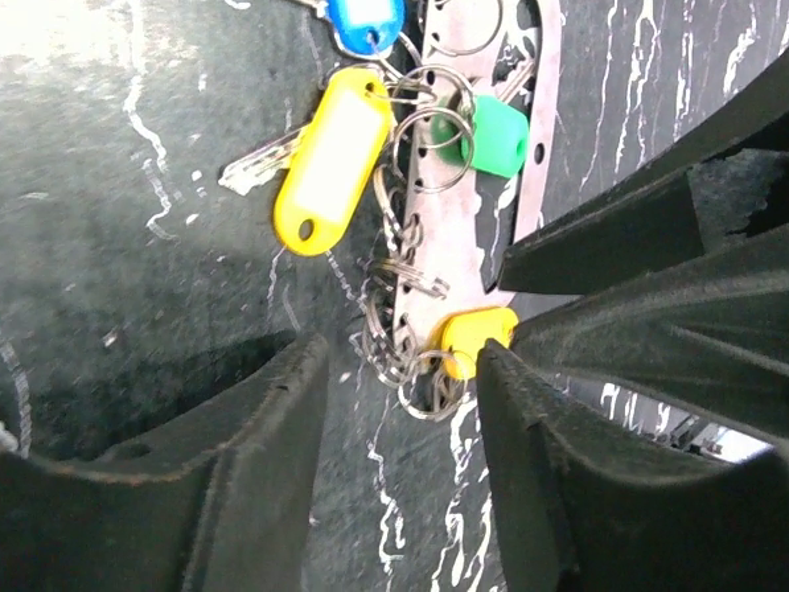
Tell me how far it is between the green key near (x=498, y=119) and the small yellow tag near (x=335, y=156). Answer in mm. Reply in plain English. -> Approximately 66 millimetres.
I'm trying to figure out if the blue tag near (x=370, y=7) or the green key near (x=498, y=119) is closer to the camera. Which? Reply in plain English. -> The blue tag, by the look of it.
Give me the longest visible dimension of the small yellow tag near (x=335, y=156). Answer in mm. Reply in plain English. -> I'd guess 50 millimetres.
depth from camera for the small yellow tag near (x=335, y=156)
Answer in mm. Reply in plain English. -> 142 millimetres.
